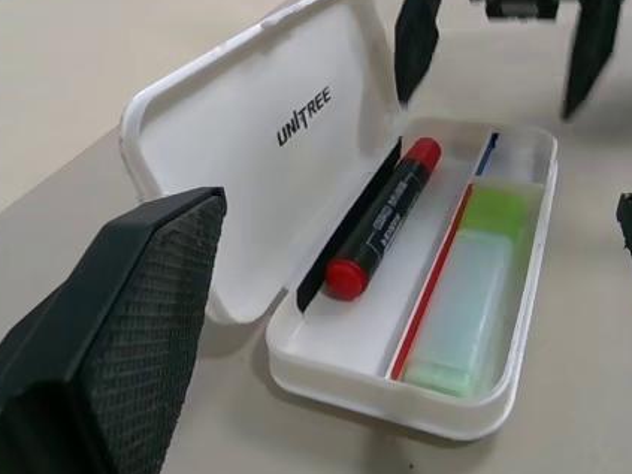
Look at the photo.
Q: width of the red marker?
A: 15 mm
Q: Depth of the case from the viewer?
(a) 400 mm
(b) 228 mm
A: b
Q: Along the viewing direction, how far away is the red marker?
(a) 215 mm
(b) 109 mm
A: a
